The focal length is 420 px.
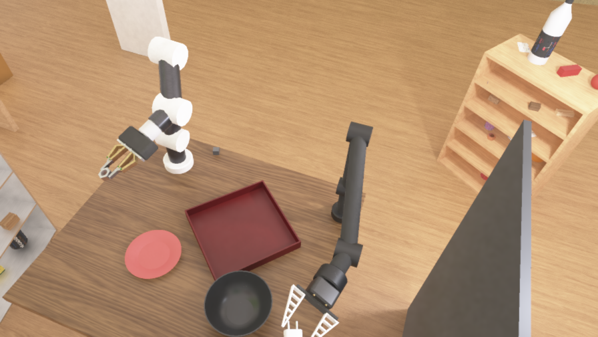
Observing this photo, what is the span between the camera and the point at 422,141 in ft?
9.212

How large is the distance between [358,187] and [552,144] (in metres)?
1.554

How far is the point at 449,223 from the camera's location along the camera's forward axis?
7.833 feet

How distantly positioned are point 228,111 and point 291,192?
1.561 meters

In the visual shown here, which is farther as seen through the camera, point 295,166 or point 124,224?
point 295,166

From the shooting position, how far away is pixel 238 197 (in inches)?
58.20

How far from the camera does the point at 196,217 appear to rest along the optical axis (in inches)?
55.77

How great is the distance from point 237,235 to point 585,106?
160.6 cm

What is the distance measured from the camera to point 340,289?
952mm

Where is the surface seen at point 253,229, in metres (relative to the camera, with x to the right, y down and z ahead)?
(-0.150, 0.203, 1.396)

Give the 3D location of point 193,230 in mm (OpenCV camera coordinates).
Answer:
(-338, 198, 1345)

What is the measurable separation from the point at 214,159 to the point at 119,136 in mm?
413

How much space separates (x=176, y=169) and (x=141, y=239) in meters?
0.289

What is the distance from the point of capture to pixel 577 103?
6.063 ft

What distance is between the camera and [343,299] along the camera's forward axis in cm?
206.8

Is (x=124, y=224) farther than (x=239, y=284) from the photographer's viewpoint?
Yes

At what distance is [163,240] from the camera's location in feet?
4.429

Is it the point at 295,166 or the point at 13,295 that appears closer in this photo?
the point at 13,295

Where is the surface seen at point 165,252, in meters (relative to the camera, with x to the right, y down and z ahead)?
(-0.421, 0.265, 1.326)

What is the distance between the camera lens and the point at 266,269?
4.294 ft

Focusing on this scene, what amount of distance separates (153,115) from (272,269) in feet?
1.931
